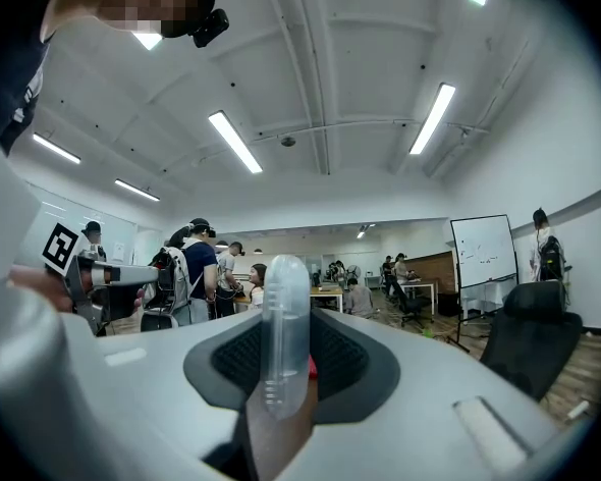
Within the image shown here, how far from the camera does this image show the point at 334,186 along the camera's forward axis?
3.296 meters

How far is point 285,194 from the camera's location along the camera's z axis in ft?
11.542

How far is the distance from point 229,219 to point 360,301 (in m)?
3.573

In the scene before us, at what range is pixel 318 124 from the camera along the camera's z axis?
219.9 cm

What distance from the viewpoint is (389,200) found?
2.980 m

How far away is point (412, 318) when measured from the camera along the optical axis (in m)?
2.512

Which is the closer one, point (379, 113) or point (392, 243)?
point (379, 113)

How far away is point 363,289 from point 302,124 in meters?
3.237

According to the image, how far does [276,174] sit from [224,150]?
1831 millimetres

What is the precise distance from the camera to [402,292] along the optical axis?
2.510 metres

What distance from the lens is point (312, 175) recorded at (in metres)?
3.451

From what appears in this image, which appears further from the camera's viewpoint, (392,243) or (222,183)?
(392,243)

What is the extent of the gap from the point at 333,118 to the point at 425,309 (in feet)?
14.577

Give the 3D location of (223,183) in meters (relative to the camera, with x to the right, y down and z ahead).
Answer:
(-2.195, -1.615, 3.952)

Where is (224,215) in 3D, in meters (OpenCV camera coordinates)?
(-2.011, -0.658, 3.786)

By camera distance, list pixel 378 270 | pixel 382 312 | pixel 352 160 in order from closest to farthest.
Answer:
pixel 352 160
pixel 382 312
pixel 378 270

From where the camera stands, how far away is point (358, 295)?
111.72 inches

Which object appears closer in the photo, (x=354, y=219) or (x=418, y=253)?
(x=354, y=219)

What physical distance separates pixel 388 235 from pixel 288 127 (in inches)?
188.81

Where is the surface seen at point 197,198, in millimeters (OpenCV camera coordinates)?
(-3210, -1306, 4129)

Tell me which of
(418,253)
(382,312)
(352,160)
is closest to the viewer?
(352,160)

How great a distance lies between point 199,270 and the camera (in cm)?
91.9

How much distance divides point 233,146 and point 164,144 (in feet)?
7.169
